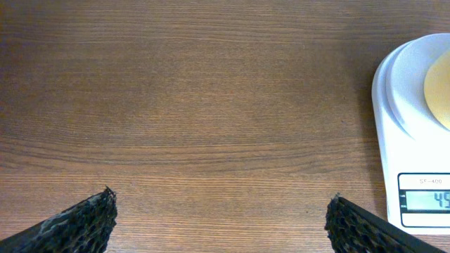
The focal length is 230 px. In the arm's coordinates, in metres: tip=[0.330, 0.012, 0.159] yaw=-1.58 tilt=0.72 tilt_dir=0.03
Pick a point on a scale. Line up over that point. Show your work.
Scale: at (413, 135)
Where the gripper would land: (229, 195)
Offset right in the picture ≈ 0.196 m
Offset up in the picture ≈ 0.064 m
Picture right, in the arm's axes = (cos(yaw), sin(yaw)) = (cos(-1.58), sin(-1.58)) = (-0.009, -1.000)
Picture up, in the arm's axes = (-sin(yaw), cos(yaw)) = (1.000, -0.009)
Move = offset right × picture right + offset up × picture up = 0.196 × (-0.009, -1.000) + 0.064 × (1.000, -0.009) = (0.062, -0.197) m
New position = tip + move = (0.330, 0.012) + (0.062, -0.197) = (0.392, -0.185) m
Length of the move = √(0.062² + (-0.197)²) = 0.207 m
Lined up already (within 0.02 m)? 0.207 ≥ 0.02, so no
